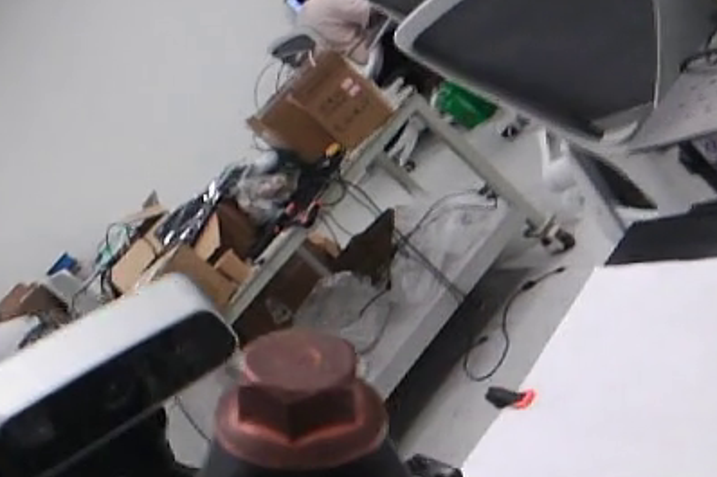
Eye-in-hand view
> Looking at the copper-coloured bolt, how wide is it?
Approx. 0.7 inches.
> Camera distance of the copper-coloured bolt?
Approx. 3.8 inches.
